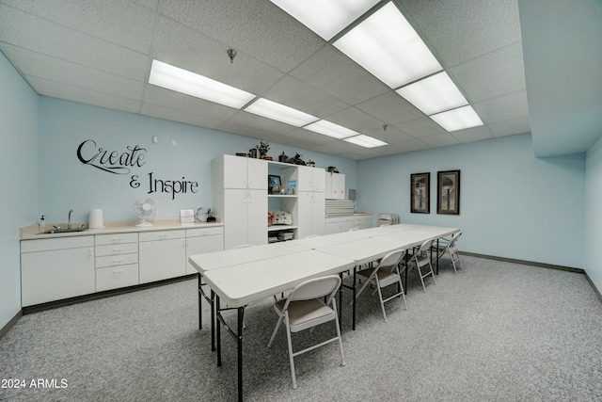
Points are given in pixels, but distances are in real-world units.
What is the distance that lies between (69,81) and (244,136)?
2604 millimetres

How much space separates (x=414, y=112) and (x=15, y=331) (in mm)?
5476

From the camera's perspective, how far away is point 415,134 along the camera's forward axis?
440cm

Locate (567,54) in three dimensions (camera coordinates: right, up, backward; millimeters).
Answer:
(1722, 948, -1365)

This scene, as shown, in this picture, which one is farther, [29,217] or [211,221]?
[211,221]

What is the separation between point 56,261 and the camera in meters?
2.53

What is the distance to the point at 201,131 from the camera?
410 cm

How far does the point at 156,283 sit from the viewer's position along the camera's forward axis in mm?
3205

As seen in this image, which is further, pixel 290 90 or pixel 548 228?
pixel 548 228

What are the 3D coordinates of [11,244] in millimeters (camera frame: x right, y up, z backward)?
(-2993, -448, -2188)

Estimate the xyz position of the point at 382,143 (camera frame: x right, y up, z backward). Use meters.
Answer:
(2.01, 1.42, -5.22)

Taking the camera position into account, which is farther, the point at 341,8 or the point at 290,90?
the point at 290,90

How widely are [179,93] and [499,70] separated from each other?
3715 millimetres

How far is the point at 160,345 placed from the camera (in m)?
1.93

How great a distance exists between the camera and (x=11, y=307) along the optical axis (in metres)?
2.16

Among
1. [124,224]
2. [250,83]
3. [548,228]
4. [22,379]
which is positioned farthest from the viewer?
[548,228]

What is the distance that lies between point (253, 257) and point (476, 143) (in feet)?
18.5

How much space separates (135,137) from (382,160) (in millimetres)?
6124

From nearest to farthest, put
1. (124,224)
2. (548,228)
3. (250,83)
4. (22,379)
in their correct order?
(22,379)
(250,83)
(124,224)
(548,228)

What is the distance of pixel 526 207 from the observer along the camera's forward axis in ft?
14.2

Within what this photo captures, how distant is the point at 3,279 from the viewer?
204cm

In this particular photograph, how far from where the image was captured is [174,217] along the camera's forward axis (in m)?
3.80

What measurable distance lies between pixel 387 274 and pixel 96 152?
4460 millimetres
